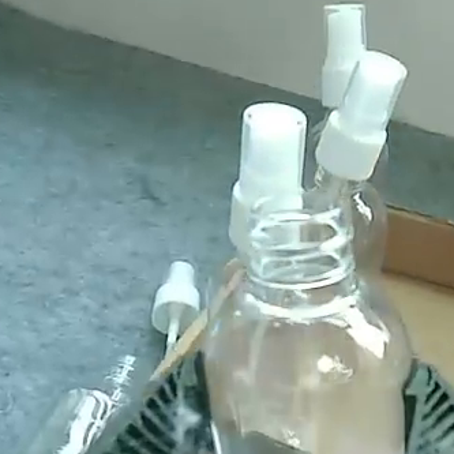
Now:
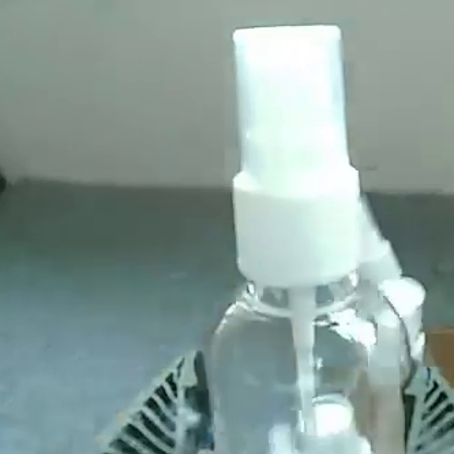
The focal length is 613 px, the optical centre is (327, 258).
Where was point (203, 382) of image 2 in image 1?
on the gripper
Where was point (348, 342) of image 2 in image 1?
moved
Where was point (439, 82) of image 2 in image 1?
out of view
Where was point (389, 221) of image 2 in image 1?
hidden
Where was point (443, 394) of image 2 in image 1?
on the gripper
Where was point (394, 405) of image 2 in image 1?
moved
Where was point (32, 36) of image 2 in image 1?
out of view
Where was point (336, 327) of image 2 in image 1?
moved
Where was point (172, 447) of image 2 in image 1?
on the gripper
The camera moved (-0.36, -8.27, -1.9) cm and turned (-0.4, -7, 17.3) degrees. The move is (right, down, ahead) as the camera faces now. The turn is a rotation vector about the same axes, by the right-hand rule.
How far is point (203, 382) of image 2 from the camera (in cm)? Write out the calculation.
In image 1: it moves with the camera, so can't triangulate
Estimated depth ≈ 11.8 cm
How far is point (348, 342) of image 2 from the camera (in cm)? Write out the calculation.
In image 1: it moved, so can't triangulate
Estimated depth ≈ 10.7 cm
